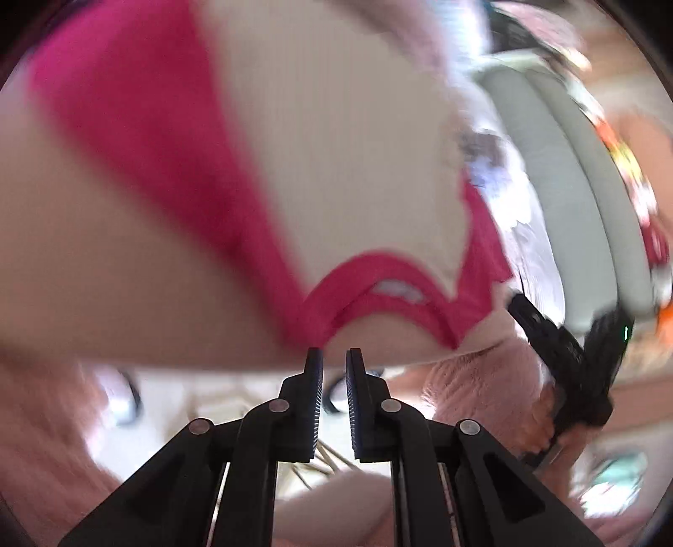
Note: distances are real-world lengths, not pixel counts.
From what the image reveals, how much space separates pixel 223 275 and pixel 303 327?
0.217 ft

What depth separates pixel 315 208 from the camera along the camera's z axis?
0.705ft

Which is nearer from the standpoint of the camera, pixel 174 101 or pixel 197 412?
pixel 174 101

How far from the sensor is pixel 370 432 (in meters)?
0.074

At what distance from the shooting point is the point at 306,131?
0.745 feet

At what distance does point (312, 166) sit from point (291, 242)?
3.20 inches

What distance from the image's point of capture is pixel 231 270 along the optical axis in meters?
0.167

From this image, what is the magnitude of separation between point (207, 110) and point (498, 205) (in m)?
0.587

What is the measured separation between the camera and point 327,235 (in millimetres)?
217

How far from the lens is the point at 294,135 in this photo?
8.57 inches

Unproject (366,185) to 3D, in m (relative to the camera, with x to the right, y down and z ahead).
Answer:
(0.034, -0.103, 0.258)

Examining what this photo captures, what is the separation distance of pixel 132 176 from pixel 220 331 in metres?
0.133

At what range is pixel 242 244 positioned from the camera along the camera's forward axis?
17.2cm

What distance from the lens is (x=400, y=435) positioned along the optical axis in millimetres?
66

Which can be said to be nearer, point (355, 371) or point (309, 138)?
point (355, 371)

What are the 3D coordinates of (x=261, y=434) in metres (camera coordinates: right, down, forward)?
(-0.021, 0.044, 0.066)

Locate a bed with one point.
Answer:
(105, 261)

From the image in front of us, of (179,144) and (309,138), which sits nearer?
(179,144)
